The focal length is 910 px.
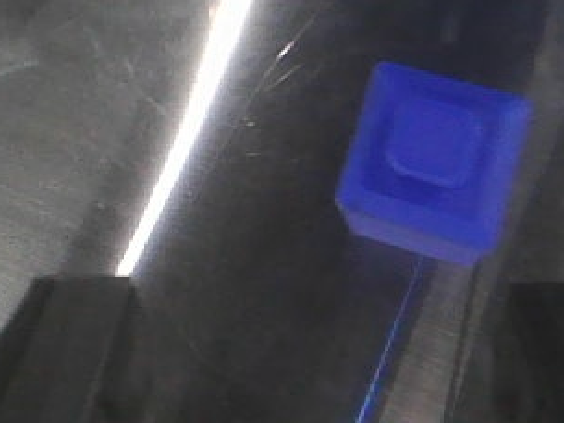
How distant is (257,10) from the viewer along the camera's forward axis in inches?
12.84

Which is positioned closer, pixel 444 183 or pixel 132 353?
pixel 132 353

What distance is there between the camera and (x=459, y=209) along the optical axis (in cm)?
23.7

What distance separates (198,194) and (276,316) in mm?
50

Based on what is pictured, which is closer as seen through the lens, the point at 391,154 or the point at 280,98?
the point at 391,154

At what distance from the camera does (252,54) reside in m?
0.32

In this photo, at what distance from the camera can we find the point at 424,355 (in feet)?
0.99

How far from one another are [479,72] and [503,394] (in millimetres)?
216

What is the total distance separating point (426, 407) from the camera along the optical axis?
299 millimetres

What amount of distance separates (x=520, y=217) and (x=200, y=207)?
4.27 inches

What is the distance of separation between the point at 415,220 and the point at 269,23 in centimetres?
11.9

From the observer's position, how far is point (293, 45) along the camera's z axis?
0.32 meters

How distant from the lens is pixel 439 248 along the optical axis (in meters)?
0.29

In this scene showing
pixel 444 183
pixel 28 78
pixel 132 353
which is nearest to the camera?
pixel 132 353

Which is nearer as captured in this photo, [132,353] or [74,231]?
[132,353]

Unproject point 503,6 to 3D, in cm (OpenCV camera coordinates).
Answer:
(8.0, -7.3, 31.8)

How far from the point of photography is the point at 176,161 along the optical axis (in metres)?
0.32

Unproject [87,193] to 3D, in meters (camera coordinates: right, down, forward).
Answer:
(-0.068, -0.007, 0.321)

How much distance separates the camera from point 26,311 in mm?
103

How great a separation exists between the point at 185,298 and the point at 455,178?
4.52 inches

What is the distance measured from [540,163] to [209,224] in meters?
0.12

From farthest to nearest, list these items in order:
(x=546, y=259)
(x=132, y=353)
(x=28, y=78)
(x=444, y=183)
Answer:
(x=28, y=78) > (x=546, y=259) > (x=444, y=183) > (x=132, y=353)

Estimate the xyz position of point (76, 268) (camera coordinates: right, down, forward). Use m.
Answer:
(-0.070, 0.019, 0.317)
